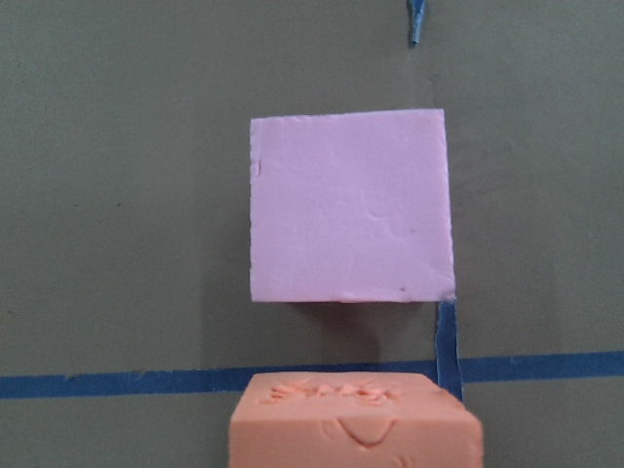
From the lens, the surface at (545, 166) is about 7.6 inches away.
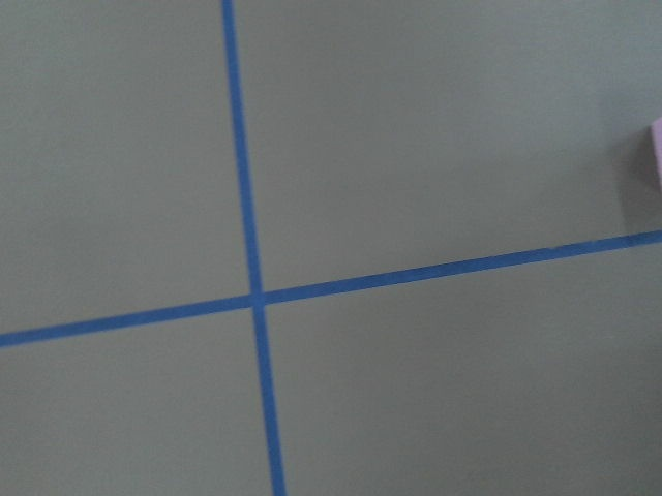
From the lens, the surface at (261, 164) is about 14.9 inches away.
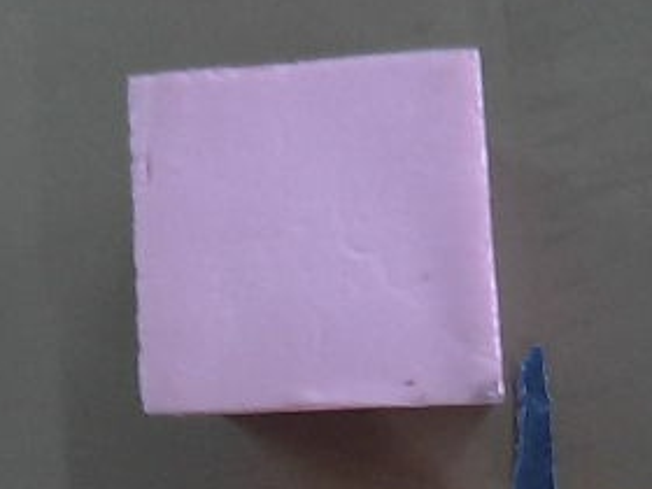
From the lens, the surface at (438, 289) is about 7.0 inches away.
